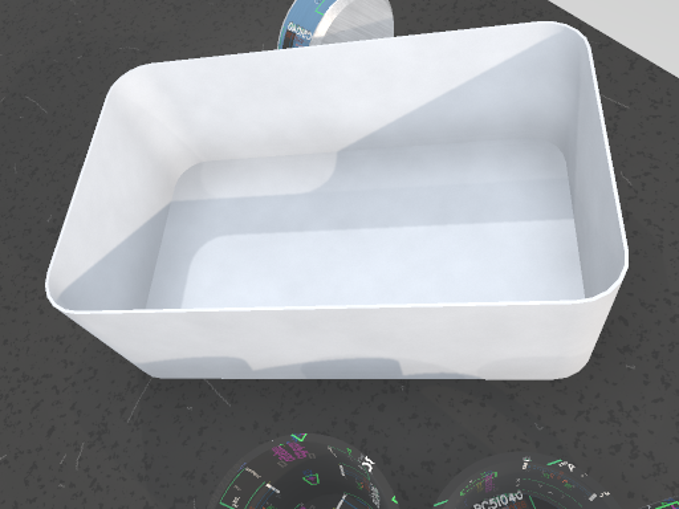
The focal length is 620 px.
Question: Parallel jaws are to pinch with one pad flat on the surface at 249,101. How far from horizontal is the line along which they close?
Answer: 0°.

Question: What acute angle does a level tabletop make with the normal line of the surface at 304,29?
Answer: 54°.

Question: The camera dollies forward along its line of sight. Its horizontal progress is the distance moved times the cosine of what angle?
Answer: 58°.

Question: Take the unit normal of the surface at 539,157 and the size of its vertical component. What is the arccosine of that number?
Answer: 0°.

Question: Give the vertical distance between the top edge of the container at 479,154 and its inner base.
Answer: 9.2cm.

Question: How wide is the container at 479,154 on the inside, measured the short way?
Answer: 16.0cm.

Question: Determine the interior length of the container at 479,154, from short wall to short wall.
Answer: 26.4cm.

